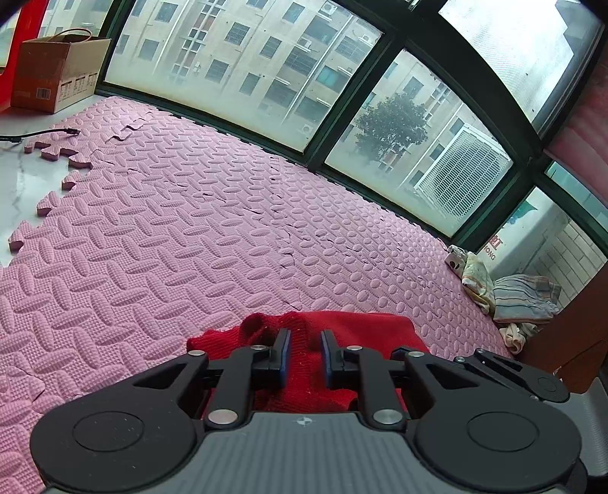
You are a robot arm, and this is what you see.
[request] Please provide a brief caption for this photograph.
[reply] Robot gripper in a glass-enclosed room
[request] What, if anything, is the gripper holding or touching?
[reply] A red fabric item
[request] Tell me the distance from the viewpoint to the point at [327, 350].
[reply] 109 millimeters
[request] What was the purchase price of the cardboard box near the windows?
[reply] The photo cannot tell.
[request] What is the range offset of the point at [246, 65] behind the point at [122, 127]?
[reply] 146 millimeters
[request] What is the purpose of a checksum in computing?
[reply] A checksum helps detect errors in data that has been stored or transmitted.
[request] Verify: the pink mat @ [171, 228] has smaller depth from the camera than the point at [165, 124].
[reply] yep
